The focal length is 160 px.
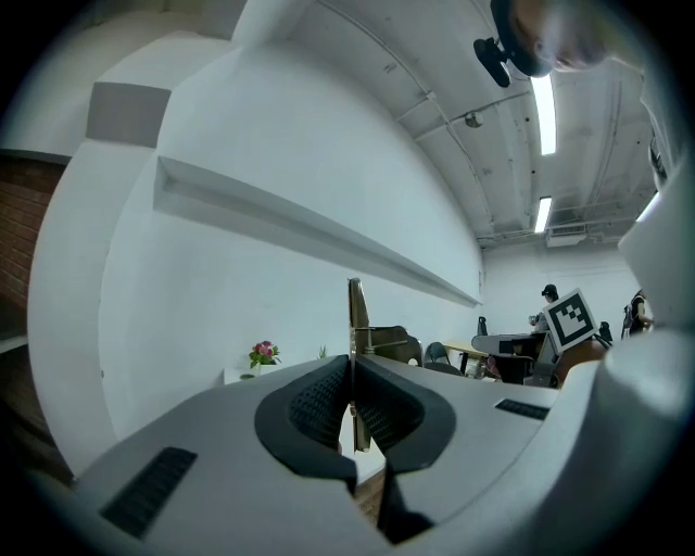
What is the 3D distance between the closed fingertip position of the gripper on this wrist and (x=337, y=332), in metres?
0.876

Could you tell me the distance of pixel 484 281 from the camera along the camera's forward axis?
387.0 cm

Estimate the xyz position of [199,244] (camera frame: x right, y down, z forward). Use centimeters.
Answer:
(-61.0, -13.2, 53.1)

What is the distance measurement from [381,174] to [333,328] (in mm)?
1100

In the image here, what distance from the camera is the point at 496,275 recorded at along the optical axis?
363.6 cm

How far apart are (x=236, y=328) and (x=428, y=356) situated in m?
1.898

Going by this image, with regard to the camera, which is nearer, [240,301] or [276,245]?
[240,301]

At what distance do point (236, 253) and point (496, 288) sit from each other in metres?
5.460

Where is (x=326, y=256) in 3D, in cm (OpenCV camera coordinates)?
(-12.2, -11.5, 91.9)

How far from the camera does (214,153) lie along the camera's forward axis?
1.415ft

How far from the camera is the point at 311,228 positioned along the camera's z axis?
86.7 cm

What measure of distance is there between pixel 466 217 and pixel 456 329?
7.486 ft

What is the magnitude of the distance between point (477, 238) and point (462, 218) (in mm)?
1573

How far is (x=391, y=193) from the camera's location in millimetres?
1104

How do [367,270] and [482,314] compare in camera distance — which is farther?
[482,314]

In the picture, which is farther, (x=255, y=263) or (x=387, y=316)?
(x=387, y=316)

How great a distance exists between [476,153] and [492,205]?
5.081 feet

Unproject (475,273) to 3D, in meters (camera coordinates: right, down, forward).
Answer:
(2.705, -0.082, 2.977)

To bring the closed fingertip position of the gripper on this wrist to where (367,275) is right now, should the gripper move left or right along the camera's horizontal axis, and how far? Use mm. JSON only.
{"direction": "right", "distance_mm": 128}

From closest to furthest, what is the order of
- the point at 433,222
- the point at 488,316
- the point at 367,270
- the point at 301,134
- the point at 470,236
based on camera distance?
the point at 301,134, the point at 367,270, the point at 433,222, the point at 470,236, the point at 488,316

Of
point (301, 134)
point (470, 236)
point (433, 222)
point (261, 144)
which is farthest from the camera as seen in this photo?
point (470, 236)

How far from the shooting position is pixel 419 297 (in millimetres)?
1586

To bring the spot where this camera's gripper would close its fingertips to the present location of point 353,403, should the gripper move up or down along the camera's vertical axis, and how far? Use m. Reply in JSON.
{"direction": "down", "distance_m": 0.034}

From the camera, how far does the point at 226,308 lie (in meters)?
0.591

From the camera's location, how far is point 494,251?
3.766 m

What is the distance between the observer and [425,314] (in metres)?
1.652

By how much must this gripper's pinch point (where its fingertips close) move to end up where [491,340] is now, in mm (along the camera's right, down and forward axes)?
(214, 45, 87)
